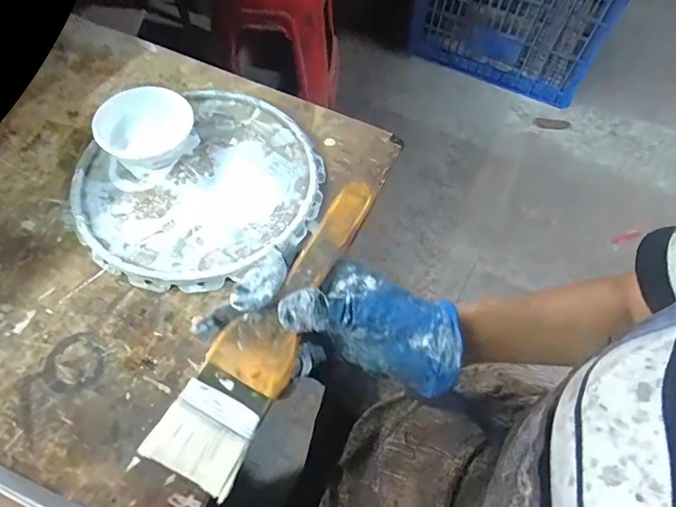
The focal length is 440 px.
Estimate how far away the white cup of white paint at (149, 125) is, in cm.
55.9
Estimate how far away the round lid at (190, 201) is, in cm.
55.2
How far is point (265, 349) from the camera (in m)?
0.27
